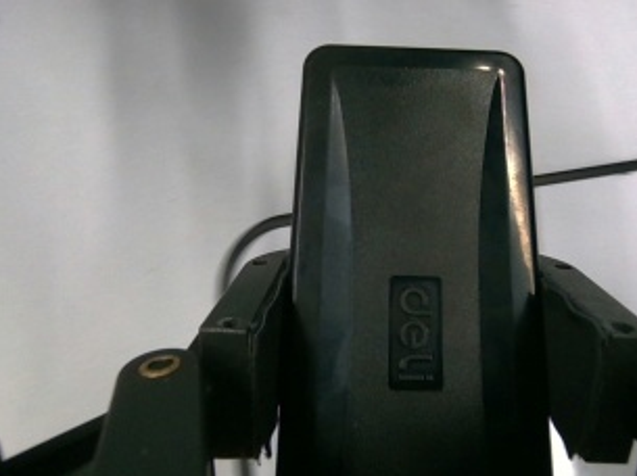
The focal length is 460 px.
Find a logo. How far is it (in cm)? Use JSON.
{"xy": [416, 297], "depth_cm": 7.8}
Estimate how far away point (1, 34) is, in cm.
13.6
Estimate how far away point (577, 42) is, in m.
0.143
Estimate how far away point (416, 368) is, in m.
0.075
